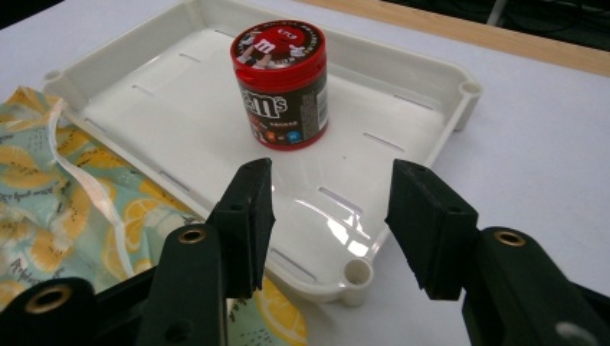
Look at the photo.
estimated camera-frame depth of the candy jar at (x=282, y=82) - 7.7 in
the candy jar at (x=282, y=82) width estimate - 2.4 in
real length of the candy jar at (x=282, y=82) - 3.6 in
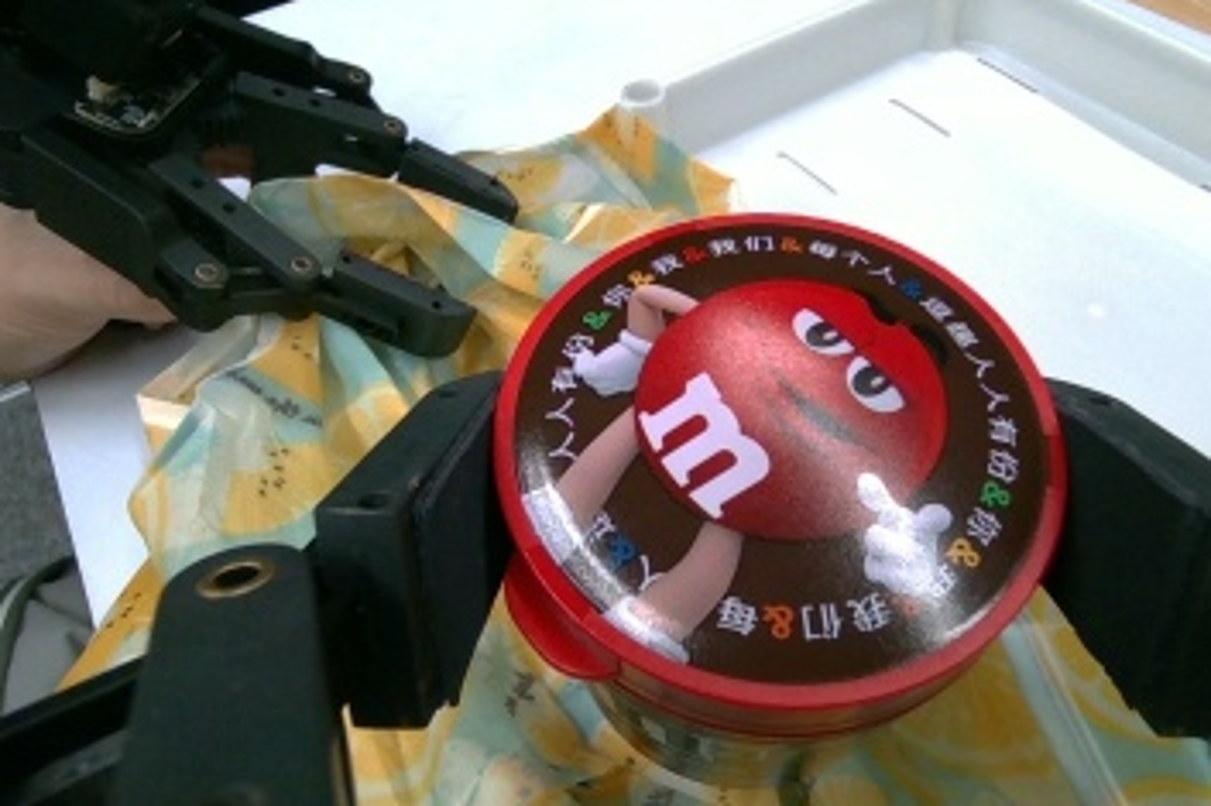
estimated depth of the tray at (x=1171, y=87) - 11.4 in
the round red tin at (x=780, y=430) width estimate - 2.5 in
